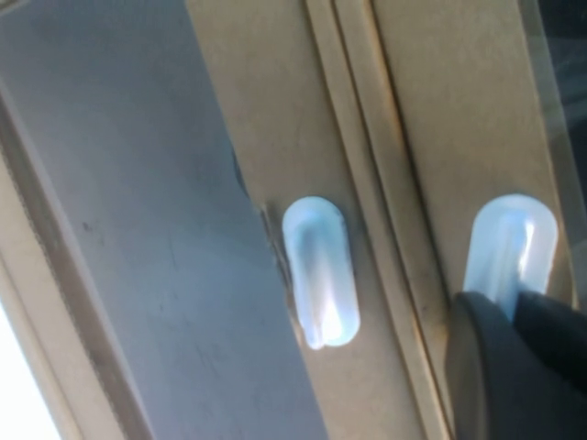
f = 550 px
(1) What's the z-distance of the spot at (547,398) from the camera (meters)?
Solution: Its depth is about 0.072 meters.
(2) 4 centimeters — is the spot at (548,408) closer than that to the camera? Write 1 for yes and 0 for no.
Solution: 0
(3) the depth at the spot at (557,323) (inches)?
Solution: Somewhere near 3.8 inches.
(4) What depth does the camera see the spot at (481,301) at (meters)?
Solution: Roughly 0.107 meters.
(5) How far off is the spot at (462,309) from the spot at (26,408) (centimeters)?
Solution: 16.1 centimeters or so.
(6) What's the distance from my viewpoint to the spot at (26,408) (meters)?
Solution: The camera is 0.198 meters from the spot at (26,408).
